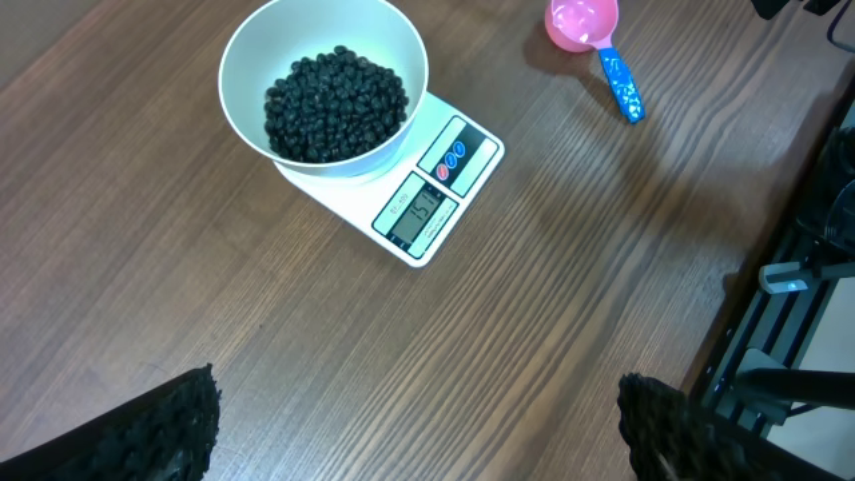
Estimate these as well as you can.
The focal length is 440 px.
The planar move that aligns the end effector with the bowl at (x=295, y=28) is 12 centimeters left and 7 centimeters up.
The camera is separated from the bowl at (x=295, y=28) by 39 centimeters.
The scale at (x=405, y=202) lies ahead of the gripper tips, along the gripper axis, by 31 centimeters.
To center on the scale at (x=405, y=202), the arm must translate left.
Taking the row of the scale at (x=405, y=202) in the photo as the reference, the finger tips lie below it.
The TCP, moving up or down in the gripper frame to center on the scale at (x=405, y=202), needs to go 7 centimeters down.
